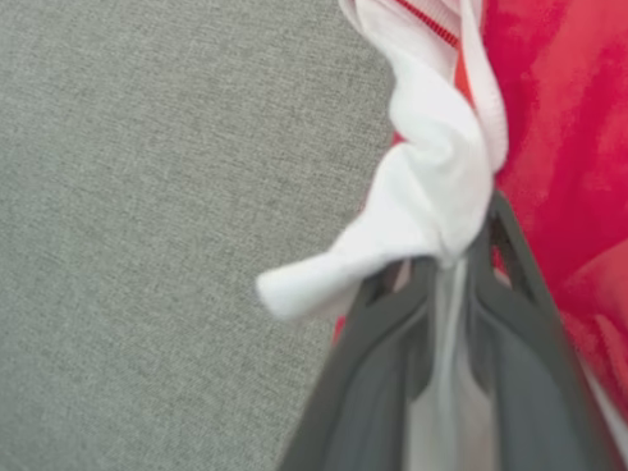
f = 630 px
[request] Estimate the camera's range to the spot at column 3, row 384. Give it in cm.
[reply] 27.3 cm
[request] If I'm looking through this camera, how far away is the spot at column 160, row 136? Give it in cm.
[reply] 24.3 cm
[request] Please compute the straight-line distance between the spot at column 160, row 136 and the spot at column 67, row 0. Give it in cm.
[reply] 10.6 cm
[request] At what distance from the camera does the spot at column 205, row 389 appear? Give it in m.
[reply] 0.213 m
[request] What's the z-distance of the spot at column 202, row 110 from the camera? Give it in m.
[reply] 0.234 m
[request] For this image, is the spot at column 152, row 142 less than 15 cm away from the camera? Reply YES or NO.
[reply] NO
